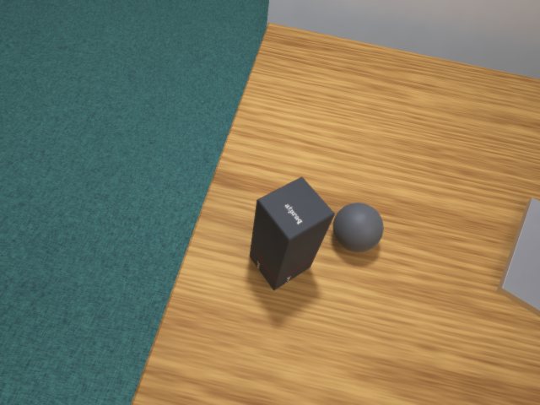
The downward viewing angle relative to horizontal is 56 deg.
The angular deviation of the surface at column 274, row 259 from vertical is 0 deg.
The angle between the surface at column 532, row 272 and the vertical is 90 deg.
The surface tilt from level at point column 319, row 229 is 90 deg.
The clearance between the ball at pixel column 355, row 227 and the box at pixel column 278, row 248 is 3 centimetres.
